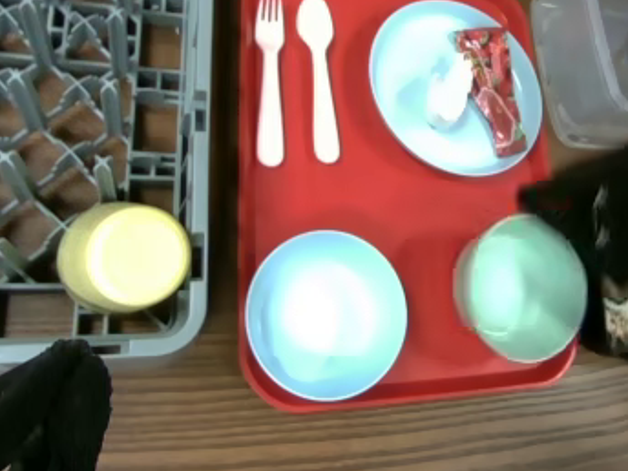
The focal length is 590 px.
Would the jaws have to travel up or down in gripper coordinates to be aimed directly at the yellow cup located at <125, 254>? down
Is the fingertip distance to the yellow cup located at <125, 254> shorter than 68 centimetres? yes
